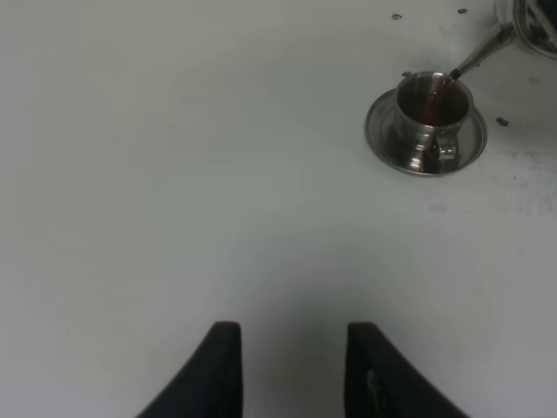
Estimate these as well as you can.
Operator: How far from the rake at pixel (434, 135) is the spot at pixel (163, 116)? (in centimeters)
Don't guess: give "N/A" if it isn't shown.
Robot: N/A
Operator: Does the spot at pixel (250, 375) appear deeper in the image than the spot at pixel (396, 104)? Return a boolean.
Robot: false
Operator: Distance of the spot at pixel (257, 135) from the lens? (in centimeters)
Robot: 45.0 cm
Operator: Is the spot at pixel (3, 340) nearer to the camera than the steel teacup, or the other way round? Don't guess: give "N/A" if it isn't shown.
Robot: the spot at pixel (3, 340)
